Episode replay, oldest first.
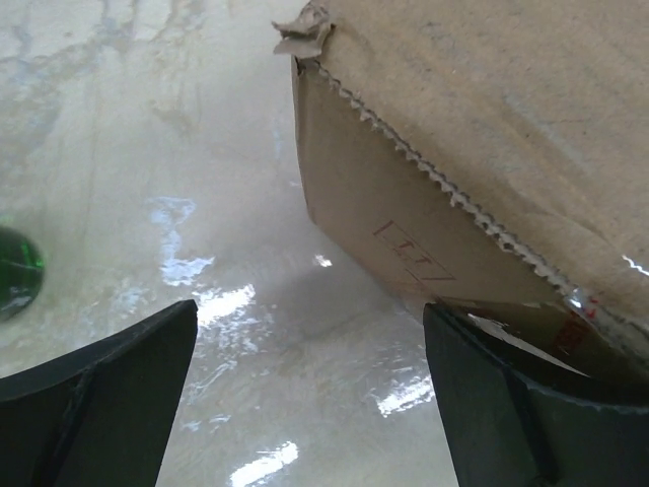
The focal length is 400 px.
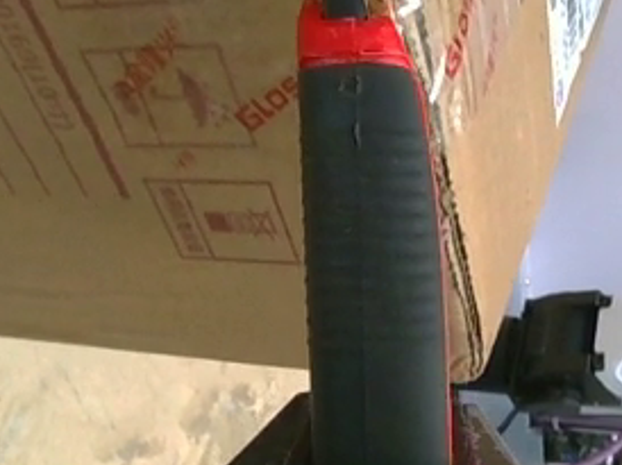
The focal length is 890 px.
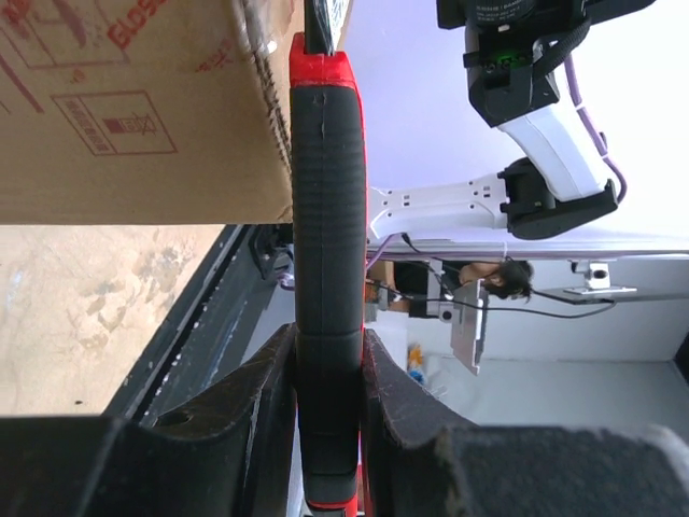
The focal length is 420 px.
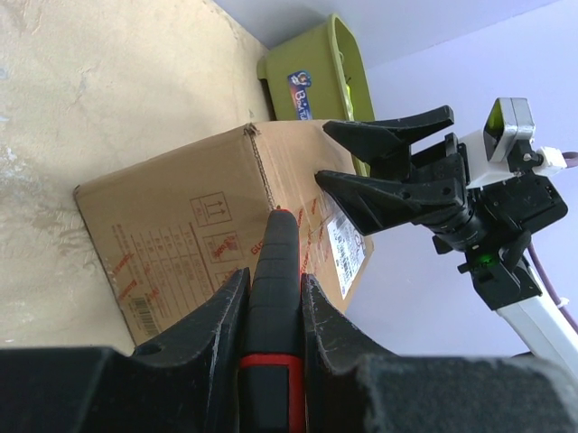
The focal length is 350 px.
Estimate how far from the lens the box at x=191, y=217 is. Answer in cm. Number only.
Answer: 27.3
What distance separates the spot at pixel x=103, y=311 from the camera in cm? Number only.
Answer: 31.3
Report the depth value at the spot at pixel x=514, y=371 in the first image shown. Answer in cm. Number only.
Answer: 8.3
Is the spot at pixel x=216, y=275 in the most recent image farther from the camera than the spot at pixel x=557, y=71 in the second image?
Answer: Yes.
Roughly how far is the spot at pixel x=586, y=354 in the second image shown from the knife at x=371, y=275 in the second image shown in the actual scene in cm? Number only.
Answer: 54.0
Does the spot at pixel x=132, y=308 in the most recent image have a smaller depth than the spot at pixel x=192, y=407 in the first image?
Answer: No.
